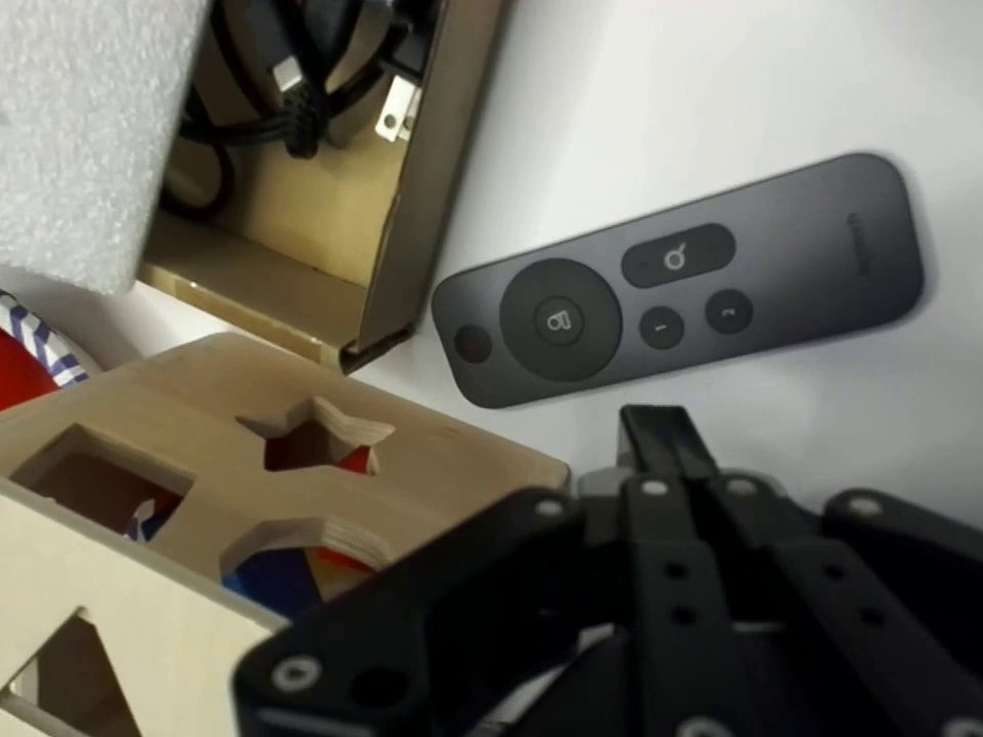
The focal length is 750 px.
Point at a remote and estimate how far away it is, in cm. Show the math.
Pixel: (774, 264)
Opposite edges: (450, 362), (913, 225)
Size in the image = sqrt((913 - 450)^2 + (362 - 225)^2) = 483 px
Real size: about 14.2 cm
Depth = focal length * real size / size in the image = 750 * 14.2 / 483 = 22.0 cm
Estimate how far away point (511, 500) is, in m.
0.122
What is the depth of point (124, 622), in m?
0.157
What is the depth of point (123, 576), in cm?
15.4
